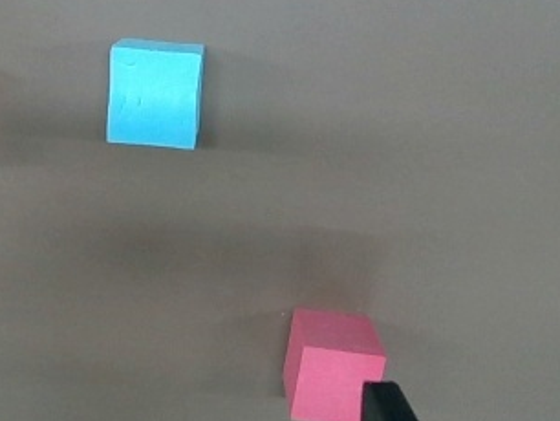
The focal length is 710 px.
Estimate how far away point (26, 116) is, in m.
0.514
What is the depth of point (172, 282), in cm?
54.1
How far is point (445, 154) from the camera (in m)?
0.517
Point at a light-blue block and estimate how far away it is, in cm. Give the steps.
Pixel: (154, 75)
Edge pixels: (111, 90), (200, 97)
Size in pixels = √((200 − 111)² + (97 − 90)²) = 89 px
True size ≈ 5.6 cm
Distance = focal length × true size / size in pixels = 710 × 5.6 / 89 = 44.7 cm
